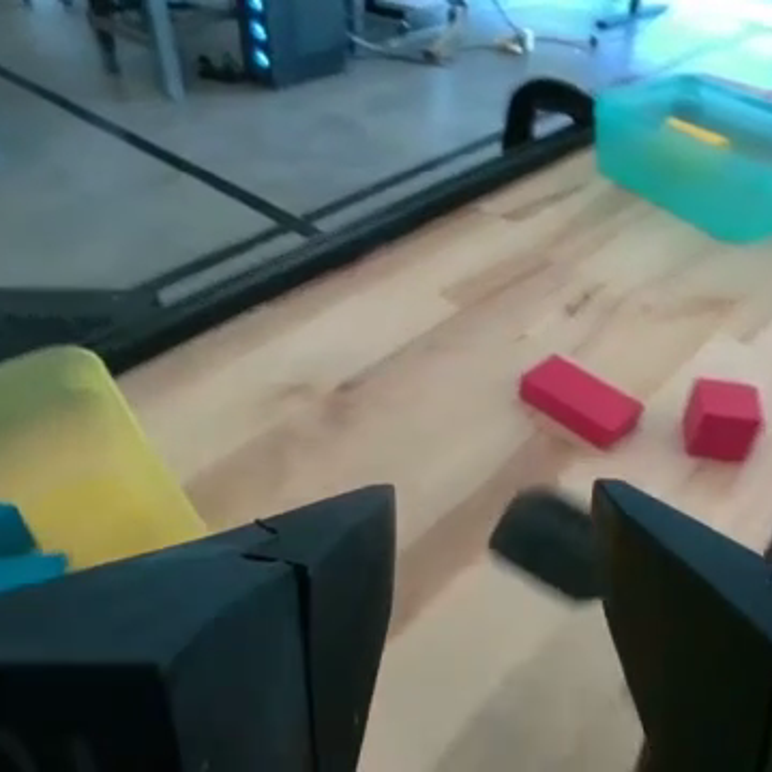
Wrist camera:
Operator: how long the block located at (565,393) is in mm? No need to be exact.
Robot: It measures roughly 63 millimeters.
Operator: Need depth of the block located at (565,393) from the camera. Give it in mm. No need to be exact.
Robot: Somewhere near 370 millimeters.
